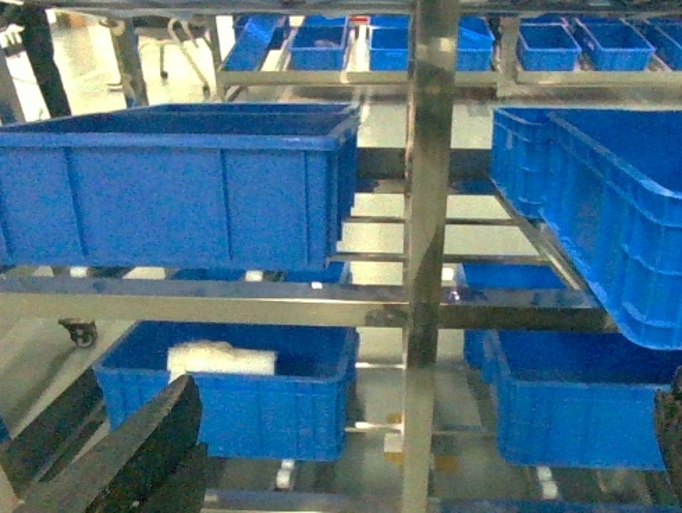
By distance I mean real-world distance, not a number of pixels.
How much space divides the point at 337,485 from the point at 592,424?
45.0 centimetres

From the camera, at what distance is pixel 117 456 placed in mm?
79

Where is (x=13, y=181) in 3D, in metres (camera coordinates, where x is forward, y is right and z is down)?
(0.722, -0.401, -0.092)

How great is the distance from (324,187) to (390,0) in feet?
1.327

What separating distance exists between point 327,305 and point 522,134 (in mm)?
520

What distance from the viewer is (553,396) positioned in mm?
878

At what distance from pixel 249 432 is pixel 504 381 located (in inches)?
17.23

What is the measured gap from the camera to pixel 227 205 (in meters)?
0.700

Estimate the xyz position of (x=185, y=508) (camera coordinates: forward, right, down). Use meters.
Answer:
(0.099, -0.026, 0.043)

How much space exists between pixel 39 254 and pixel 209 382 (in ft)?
1.063

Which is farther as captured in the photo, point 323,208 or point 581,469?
point 581,469

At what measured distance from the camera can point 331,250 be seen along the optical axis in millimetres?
742

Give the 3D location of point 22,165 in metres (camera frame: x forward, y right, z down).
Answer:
(0.711, -0.384, -0.111)

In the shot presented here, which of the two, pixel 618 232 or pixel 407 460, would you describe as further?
pixel 407 460

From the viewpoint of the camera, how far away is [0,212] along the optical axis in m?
0.742

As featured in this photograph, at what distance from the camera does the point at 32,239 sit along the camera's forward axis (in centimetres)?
75.0

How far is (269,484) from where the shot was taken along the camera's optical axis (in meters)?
1.001

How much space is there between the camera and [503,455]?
37.32 inches

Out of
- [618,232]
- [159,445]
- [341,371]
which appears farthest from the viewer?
[341,371]

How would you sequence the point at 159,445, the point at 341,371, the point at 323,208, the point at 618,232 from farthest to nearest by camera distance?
the point at 341,371 > the point at 323,208 > the point at 618,232 > the point at 159,445

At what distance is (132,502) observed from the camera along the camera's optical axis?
79mm

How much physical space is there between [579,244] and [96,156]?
617mm

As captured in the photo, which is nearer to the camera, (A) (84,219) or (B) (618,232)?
(B) (618,232)
